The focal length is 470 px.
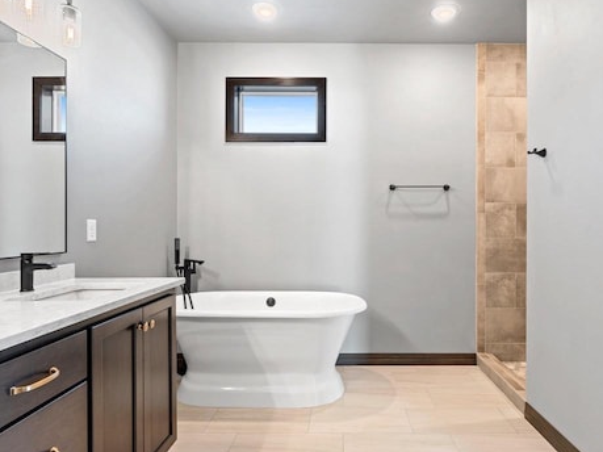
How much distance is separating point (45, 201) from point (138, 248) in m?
1.02

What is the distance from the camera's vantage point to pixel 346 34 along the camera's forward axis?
3.61 metres

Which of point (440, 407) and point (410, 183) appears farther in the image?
point (410, 183)

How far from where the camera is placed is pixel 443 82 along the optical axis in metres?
3.71

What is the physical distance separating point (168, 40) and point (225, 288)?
1.97 metres

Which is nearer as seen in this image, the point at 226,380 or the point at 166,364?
the point at 166,364

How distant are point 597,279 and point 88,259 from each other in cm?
243

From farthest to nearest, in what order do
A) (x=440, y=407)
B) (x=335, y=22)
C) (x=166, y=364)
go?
1. (x=335, y=22)
2. (x=440, y=407)
3. (x=166, y=364)

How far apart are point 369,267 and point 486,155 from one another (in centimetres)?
129

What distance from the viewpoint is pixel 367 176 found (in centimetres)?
376

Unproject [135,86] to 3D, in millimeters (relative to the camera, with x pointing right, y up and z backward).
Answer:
(-1035, 884, -3104)

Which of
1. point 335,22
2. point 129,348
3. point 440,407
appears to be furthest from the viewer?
point 335,22

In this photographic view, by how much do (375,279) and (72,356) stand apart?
266 cm

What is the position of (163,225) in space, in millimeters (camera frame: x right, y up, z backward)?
(-1006, 4, -3589)

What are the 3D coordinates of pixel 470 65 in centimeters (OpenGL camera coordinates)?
(137, 130, -369)

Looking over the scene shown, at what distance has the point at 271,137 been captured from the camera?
3.84m

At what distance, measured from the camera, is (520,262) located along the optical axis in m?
3.60

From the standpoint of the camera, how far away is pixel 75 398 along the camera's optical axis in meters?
1.41

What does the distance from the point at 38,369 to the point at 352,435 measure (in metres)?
1.73

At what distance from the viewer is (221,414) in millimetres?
2870

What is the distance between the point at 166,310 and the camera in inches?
83.4

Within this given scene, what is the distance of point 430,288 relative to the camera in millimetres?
3706

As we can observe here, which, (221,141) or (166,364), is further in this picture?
(221,141)
